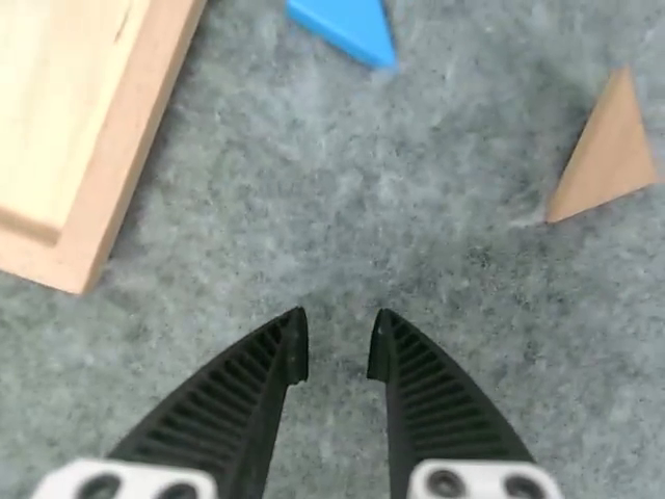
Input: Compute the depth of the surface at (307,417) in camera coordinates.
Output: 14 cm
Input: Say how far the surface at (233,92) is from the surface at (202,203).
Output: 3 cm
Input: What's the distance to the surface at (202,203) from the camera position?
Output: 13 cm
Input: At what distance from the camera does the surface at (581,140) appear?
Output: 14 cm
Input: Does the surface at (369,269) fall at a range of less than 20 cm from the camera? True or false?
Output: true
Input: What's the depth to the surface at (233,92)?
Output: 13 cm
